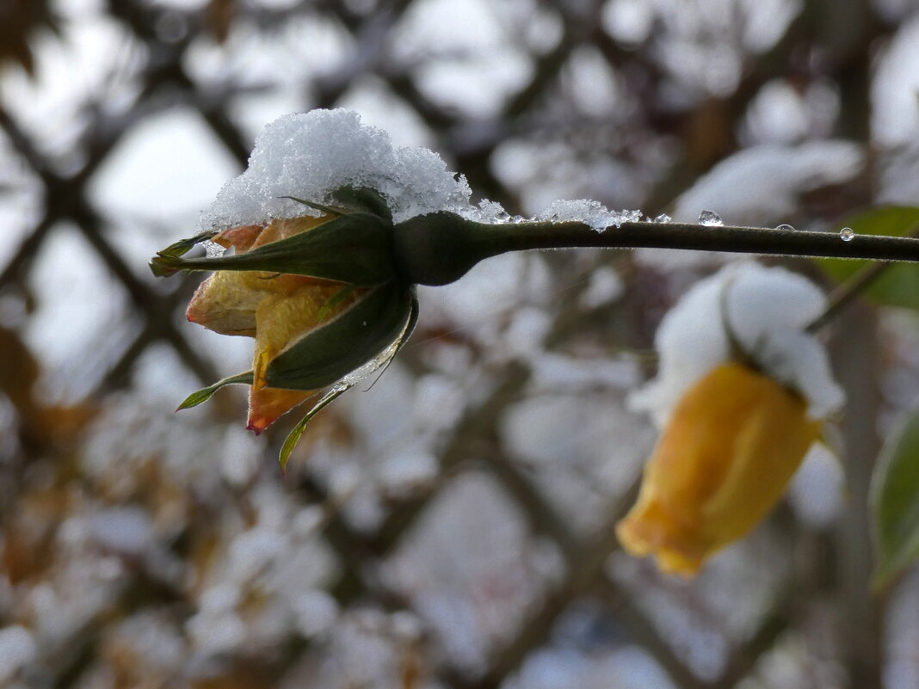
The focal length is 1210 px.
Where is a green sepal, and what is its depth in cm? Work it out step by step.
Location: (310, 253)
Edges: (151, 266), (391, 247)
Size in pixels = sqrt((391 - 151)**2 + (266 - 247)**2) = 241 px
Physical size ~ 2.9 cm
Depth = focal length * physical size / size in pixels = 1210 * 2.9 / 241 = 14.6 cm
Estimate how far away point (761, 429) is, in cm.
21.1
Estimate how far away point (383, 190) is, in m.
0.150
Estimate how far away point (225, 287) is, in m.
0.148
